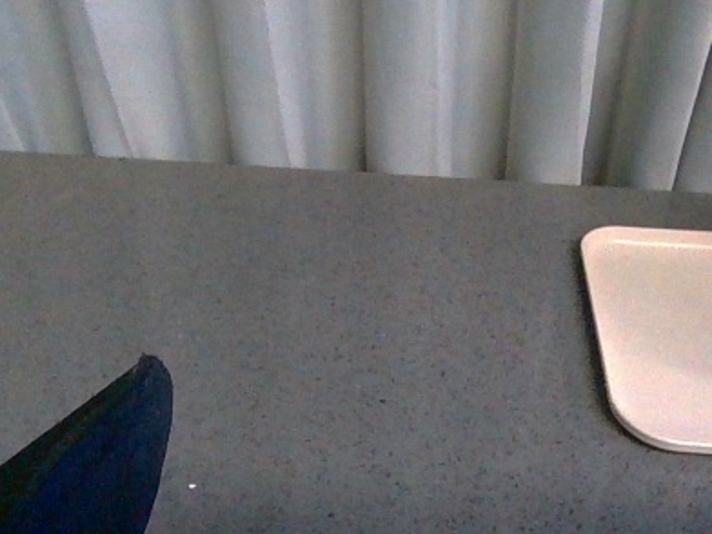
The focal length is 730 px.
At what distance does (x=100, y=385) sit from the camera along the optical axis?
0.450 m

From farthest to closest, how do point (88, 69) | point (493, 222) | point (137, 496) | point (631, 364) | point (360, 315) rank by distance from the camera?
point (88, 69), point (493, 222), point (360, 315), point (631, 364), point (137, 496)

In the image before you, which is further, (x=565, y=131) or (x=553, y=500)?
(x=565, y=131)

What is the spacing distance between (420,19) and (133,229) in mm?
296

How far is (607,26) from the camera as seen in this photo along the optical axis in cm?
59.4

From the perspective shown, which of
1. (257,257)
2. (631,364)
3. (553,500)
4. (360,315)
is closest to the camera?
(553,500)

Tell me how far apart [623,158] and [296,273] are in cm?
33.2

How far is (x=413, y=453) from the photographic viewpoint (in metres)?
0.398

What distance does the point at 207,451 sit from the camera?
1.324ft

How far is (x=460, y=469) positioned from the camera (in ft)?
1.272

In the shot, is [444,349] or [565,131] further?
[565,131]

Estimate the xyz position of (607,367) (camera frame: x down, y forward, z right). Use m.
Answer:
(0.062, 0.440, 0.154)

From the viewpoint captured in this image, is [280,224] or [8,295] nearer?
[8,295]

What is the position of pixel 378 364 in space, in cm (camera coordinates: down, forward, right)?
(6.1, 46.1, 1.5)

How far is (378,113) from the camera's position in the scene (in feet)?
2.157

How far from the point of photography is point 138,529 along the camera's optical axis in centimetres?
9.4

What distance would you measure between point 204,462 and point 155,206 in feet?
1.030

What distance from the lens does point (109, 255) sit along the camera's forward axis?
1.904 feet

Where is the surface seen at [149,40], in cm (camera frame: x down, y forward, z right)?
(-20.5, 65.7, -18.7)

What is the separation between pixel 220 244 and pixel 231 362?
0.498 ft

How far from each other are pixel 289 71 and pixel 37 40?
240 mm

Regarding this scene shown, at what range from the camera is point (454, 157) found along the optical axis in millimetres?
691

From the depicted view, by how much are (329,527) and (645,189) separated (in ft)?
1.500
